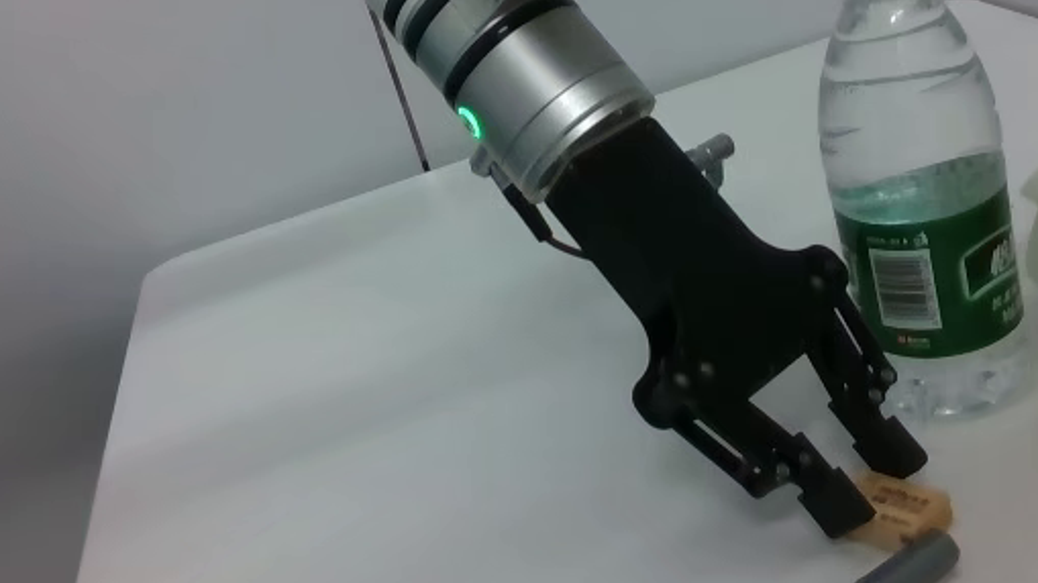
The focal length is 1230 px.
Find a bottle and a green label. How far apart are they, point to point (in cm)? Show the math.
Bottle: at (908, 104), depth ≈ 40.5 cm
Green label: at (935, 284), depth ≈ 42.0 cm
Gap in the image plane ≈ 6.1 cm
Depth gap = 42.0 − 40.5 = 1.5 cm
Straight-line distance = √(gap in the image plane² + depth gap²) = √(6.1² + 1.5²) = 6.3 cm
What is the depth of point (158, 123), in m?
0.80
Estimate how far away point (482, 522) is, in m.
0.46
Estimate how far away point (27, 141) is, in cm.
78.5
